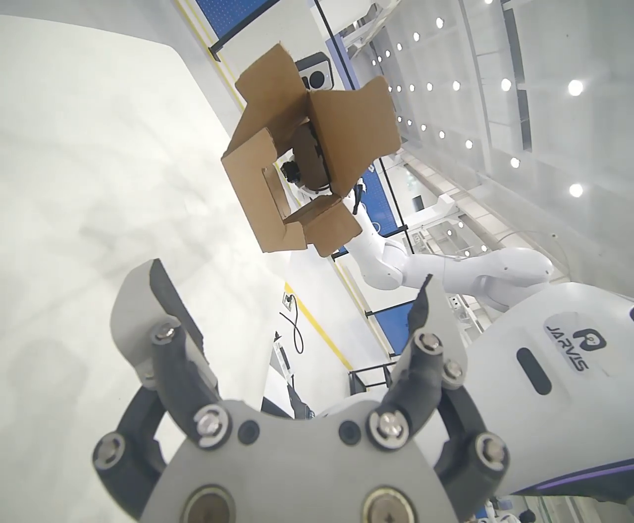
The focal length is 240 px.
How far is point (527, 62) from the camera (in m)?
2.96
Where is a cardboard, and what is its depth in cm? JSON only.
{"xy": [355, 130], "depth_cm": 14.4}
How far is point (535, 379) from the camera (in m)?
0.30
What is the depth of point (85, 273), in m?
0.23
